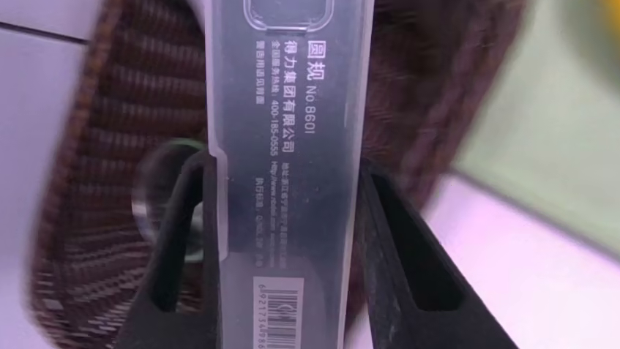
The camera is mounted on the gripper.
Q: distance from camera to point (600, 144)?
A) 248 millimetres
B) 128 millimetres
A: A
Q: The slim translucent case @ (288, 159) is how far from the dark brown basket @ (120, 135)?
A) 184 millimetres
B) 267 millimetres
C) 388 millimetres
D) 563 millimetres
A: A
Q: Which is more close to camera, point (235, 63) or the green tray @ (559, 159)?
A) the green tray @ (559, 159)
B) point (235, 63)
A: B
Q: Compute the depth of the slim translucent case @ (288, 159) in camera coordinates.
A) 30 millimetres
B) 66 millimetres
C) 14 millimetres
D) 145 millimetres
A: D
Q: The dark brown basket @ (120, 135) and point (339, 126): which one is nearer to the camera?
A) point (339, 126)
B) the dark brown basket @ (120, 135)
A: A
Q: Find the distance between point (114, 52) and the camera.
A) 257 millimetres
B) 390 millimetres
A: A
Q: Camera-to-point (524, 233) range?
A) 966 millimetres
B) 508 millimetres
C) 267 millimetres
A: C
Q: What's the camera's distance to point (329, 209)?
A) 151 millimetres
B) 293 millimetres
A: A
